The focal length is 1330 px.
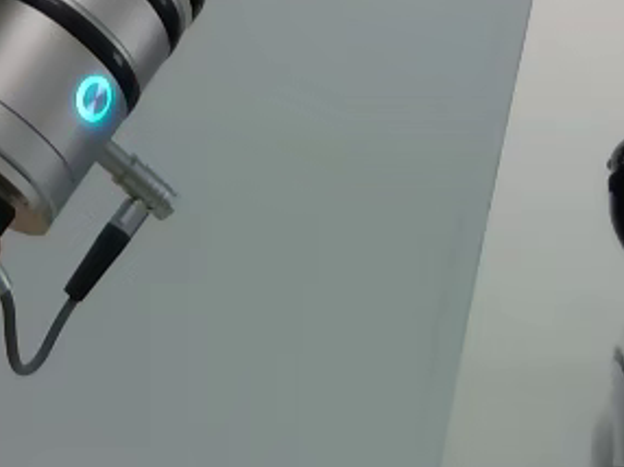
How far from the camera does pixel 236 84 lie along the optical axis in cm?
85.5

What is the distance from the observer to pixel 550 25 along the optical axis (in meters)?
2.643

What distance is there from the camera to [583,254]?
2598 mm

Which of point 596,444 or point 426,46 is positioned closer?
point 426,46

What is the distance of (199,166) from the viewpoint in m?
0.851

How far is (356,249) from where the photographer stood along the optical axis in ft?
2.740

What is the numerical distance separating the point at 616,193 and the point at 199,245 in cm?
142.9

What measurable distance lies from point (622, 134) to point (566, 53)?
18.9 cm

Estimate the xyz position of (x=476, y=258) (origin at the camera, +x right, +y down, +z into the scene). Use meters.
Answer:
(0.100, 0.016, 0.824)

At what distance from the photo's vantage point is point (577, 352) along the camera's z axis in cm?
258.0

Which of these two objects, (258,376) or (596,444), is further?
(596,444)

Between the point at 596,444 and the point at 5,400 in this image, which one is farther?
the point at 596,444

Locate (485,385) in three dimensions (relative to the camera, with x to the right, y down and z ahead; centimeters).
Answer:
(33.5, 29.5, 260.6)

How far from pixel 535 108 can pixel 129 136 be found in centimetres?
187.2

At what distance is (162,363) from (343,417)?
0.120m

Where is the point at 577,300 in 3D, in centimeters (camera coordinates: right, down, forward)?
(50.2, 12.9, 259.0)

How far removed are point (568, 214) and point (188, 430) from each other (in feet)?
6.142

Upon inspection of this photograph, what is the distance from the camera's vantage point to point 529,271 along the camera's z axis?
8.571 ft

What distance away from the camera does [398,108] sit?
84.3cm

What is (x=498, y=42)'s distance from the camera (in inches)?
33.21

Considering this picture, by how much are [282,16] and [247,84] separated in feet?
0.156
